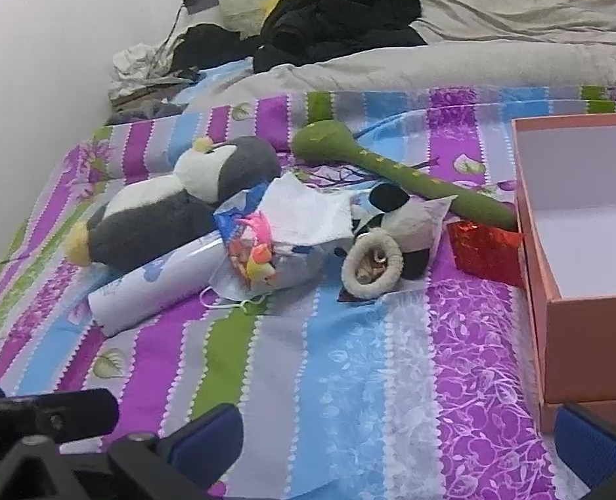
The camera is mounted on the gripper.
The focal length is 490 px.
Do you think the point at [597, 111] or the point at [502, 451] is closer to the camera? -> the point at [502, 451]
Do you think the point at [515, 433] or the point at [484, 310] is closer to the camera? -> the point at [515, 433]
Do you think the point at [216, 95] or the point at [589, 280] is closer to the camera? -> the point at [589, 280]
